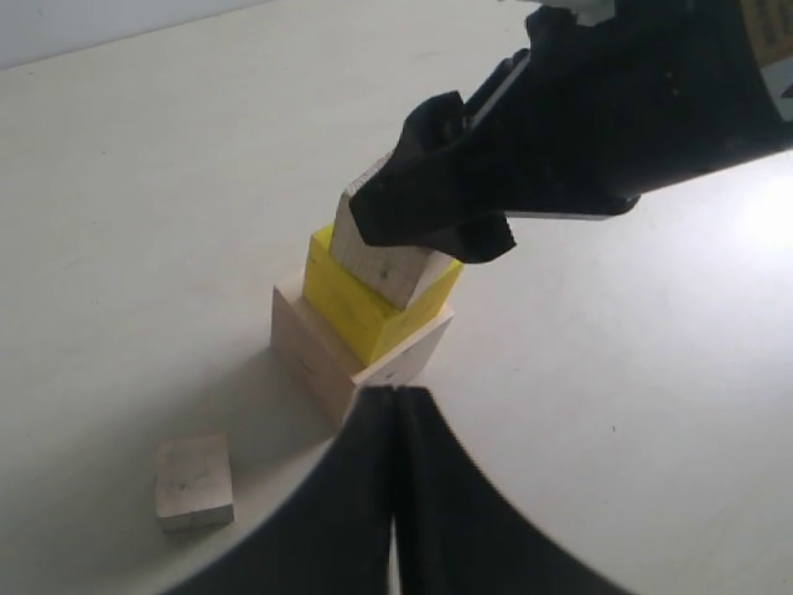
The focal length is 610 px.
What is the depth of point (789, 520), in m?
0.43
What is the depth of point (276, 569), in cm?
6.1
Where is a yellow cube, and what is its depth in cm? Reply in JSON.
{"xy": [367, 322], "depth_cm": 31.5}
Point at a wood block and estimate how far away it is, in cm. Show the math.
Location: (193, 498)
Edge pixels: (187, 439), (197, 527)
Apparent size = √((197 - 187)² + (527 - 439)²) = 89 px
Real size ≈ 5.0 cm
Depth = focal length × real size / apparent size = 610 × 5.0 / 89 = 34.3 cm
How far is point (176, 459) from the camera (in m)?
0.34
